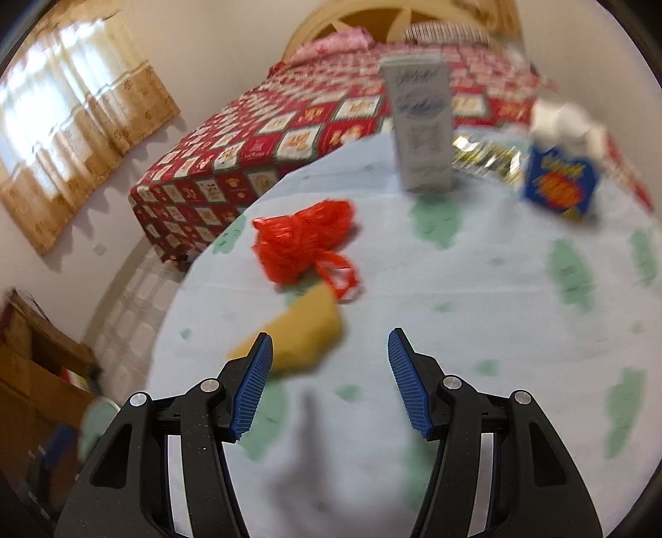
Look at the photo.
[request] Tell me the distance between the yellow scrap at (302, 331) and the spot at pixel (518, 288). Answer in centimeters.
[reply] 15.1
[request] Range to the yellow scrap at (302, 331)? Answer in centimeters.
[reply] 15.0
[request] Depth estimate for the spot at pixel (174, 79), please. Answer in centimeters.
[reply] 142.3
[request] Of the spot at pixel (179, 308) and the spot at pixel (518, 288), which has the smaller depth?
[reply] spot at pixel (518, 288)
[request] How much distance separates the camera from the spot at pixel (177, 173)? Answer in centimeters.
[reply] 59.9
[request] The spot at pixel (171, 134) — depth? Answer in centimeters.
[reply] 161.6
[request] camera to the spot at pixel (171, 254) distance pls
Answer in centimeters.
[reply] 110.3
